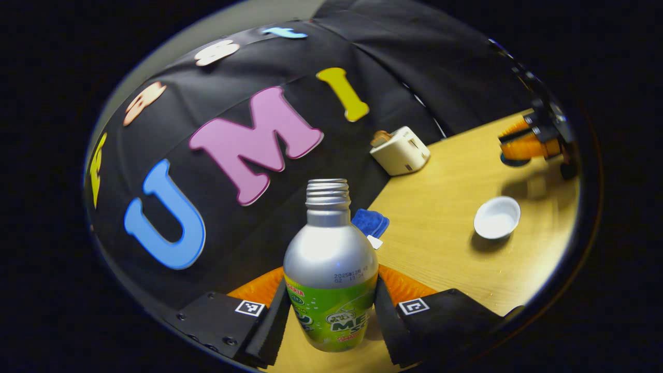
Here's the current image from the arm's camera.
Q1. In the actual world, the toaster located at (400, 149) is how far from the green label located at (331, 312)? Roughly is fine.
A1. 589 mm

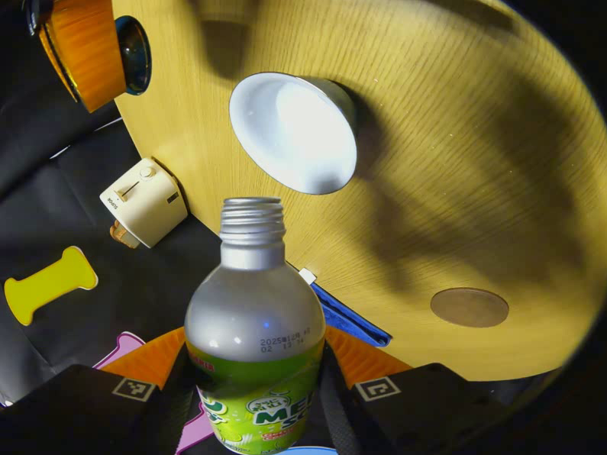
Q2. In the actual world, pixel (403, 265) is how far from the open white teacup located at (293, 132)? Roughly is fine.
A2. 191 mm

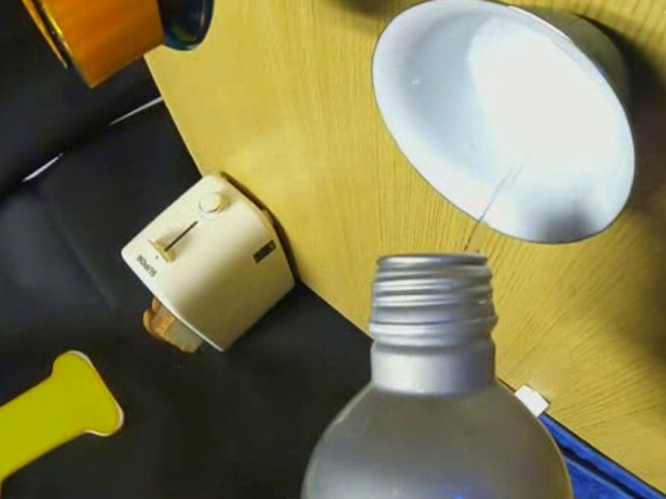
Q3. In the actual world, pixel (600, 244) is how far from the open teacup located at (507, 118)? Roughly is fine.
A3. 95 mm

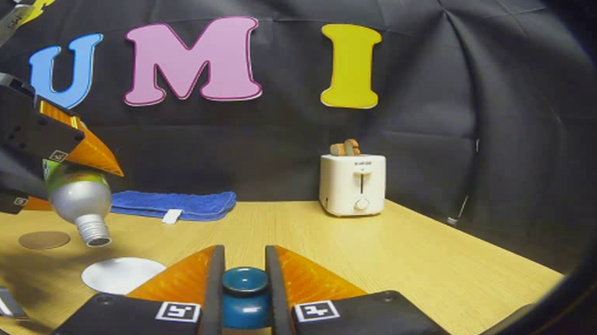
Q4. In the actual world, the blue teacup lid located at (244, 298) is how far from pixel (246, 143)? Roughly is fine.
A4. 548 mm

